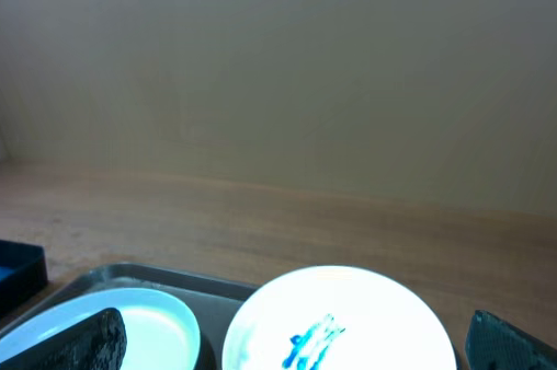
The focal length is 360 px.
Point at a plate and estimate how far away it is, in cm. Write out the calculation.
Pixel: (334, 333)
Endpoints: (228, 330), (444, 330)
Apparent size = 444 - 228 = 216 px
Physical size ≈ 18.4 cm
Depth = focal length × physical size / apparent size = 360 × 18.4 / 216 = 30.7 cm
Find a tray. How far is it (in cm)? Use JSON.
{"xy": [213, 296], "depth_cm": 39.2}
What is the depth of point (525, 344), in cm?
7.2
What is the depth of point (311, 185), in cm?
66.1
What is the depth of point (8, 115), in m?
0.866
